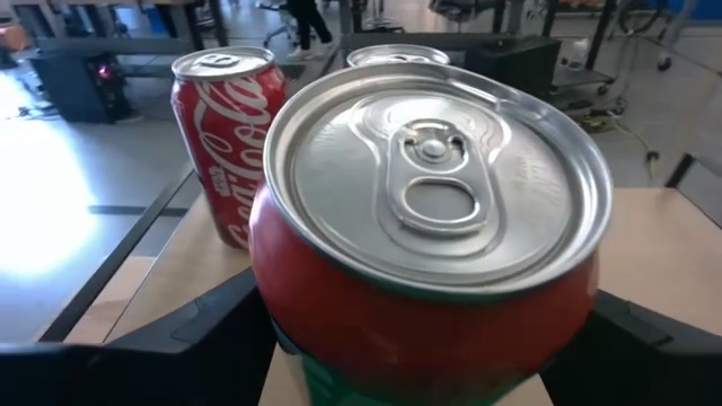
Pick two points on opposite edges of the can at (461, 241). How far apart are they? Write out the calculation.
Physical size ≈ 7.0 cm
Edges: (254, 203), (597, 267)
Size in the image = sqrt((597 - 254)^2 + (267 - 203)^2) = 349 px
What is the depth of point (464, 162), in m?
0.072
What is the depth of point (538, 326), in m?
0.062
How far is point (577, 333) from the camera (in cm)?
7.2
